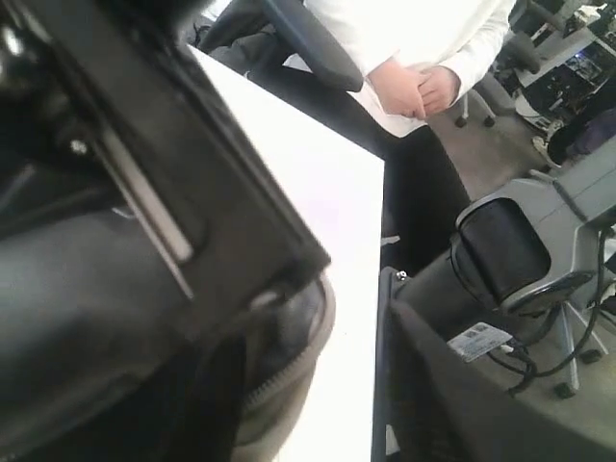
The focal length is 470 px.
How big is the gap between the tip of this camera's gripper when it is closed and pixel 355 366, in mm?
278

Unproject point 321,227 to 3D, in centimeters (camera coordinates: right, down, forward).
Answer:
(1.5, 1.7, 45.7)

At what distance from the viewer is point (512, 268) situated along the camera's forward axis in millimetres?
351

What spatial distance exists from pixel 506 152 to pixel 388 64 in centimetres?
199.9

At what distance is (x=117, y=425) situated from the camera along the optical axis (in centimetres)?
6.8

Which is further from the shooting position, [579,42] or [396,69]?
[579,42]

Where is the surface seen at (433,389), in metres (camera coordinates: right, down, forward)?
(0.021, 0.029, 0.078)

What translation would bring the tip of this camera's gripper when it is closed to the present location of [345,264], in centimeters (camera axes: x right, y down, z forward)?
(3.4, 1.9, 32.3)

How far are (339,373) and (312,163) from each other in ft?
0.767

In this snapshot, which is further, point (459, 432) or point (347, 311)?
point (347, 311)

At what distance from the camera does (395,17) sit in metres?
0.724

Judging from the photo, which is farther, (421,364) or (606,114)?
(606,114)

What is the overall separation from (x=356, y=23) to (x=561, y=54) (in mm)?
2378

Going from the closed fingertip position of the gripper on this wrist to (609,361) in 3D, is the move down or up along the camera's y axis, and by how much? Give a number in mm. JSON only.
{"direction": "down", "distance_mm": 560}

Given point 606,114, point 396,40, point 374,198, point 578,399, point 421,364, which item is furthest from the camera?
point 606,114

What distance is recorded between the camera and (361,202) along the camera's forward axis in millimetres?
516

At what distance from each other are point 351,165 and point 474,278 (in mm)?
223

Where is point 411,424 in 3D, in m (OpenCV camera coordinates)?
(0.020, 0.042, 0.093)

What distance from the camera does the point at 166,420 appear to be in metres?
0.069

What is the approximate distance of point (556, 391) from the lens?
159.9cm

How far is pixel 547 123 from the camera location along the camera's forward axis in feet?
9.481

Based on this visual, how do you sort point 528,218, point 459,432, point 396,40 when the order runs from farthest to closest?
point 396,40 → point 528,218 → point 459,432

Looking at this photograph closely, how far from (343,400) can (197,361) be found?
295mm

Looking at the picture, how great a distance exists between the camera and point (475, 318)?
38.7 centimetres

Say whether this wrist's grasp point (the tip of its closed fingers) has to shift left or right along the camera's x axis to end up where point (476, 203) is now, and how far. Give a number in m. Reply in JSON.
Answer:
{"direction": "right", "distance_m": 0.136}

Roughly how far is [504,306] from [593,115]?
265.6cm

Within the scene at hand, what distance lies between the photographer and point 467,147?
232.6cm
